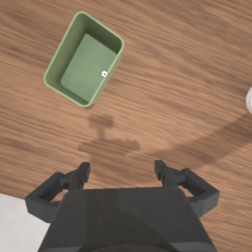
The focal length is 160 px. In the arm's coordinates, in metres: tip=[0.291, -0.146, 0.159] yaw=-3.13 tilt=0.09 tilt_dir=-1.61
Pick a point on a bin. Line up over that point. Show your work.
Bin: at (84, 60)
Where the gripper would land: (120, 120)
Gap right in the image ~ -0.075 m
Gap up in the image ~ 0.139 m
Image right, in the arm's axes = (cos(yaw), sin(yaw)) = (cos(-3.13), sin(-3.13)) = (-1.000, -0.012)
Image up, in the arm's axes = (-sin(yaw), cos(yaw)) = (0.012, -1.000)
Move = gap right * image right + gap up * image up = -0.075 * (-1.000, -0.012) + 0.139 * (0.012, -1.000) = (0.077, -0.138) m
New position = tip + move = (0.291, -0.146) + (0.077, -0.138) = (0.368, -0.284) m
Length of the move = sqrt(0.077**2 + (-0.138)**2) = 0.158 m
Lined up already (within 0.02 m)? 0.158 >= 0.02, so no
